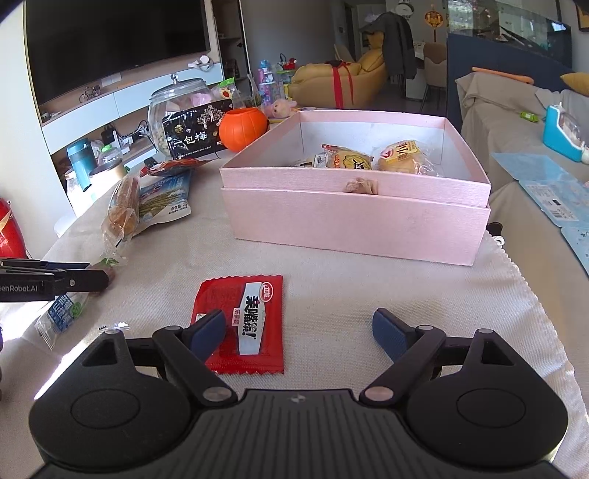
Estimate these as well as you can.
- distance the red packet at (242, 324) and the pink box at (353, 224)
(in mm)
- 101mm
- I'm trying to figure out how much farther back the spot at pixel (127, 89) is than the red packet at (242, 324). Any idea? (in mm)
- 1285mm
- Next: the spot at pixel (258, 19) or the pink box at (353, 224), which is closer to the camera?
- The pink box at (353, 224)
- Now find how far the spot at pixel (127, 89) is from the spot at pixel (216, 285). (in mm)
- 2075mm
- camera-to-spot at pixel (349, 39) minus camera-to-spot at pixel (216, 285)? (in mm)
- 4315mm
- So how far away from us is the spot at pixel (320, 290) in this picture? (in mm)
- 182mm
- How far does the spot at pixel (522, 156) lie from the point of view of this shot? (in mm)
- 579mm
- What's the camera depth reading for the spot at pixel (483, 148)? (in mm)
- 893mm
